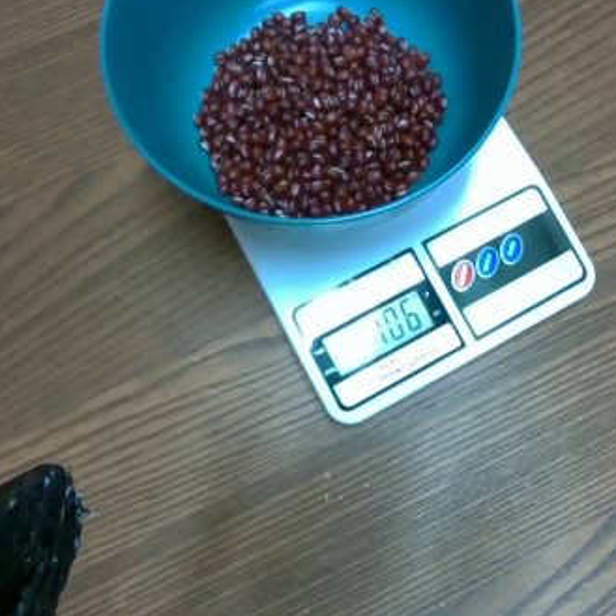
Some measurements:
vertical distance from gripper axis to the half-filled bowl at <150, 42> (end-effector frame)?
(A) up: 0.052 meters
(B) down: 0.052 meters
(A)
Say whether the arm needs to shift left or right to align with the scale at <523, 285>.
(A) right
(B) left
(A)
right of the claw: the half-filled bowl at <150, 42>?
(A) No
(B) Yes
(A)
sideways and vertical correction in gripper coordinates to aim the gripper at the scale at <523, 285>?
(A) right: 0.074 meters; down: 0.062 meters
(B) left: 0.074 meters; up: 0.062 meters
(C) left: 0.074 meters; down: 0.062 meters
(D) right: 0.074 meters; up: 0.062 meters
(A)
